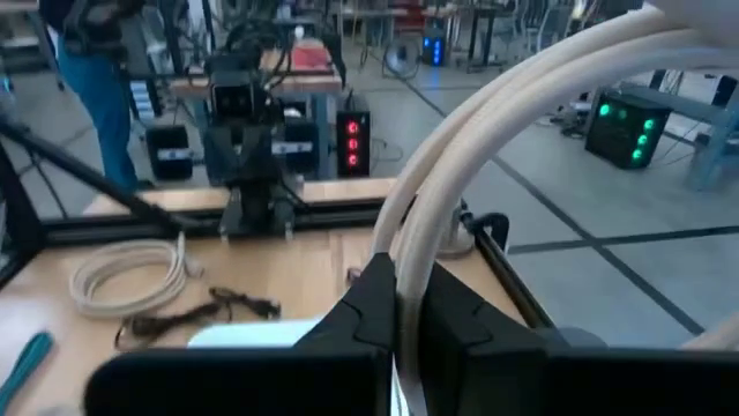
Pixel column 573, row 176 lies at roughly 2.73 meters from the camera.
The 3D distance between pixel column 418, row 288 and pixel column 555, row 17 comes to 5.50 meters.
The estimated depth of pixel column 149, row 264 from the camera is 0.58 meters.
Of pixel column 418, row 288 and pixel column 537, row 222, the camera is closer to pixel column 418, row 288.
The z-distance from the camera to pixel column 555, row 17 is 4.52 meters.
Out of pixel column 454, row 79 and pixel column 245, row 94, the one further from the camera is pixel column 454, row 79.
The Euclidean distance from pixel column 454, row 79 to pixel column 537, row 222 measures 3.38 meters.
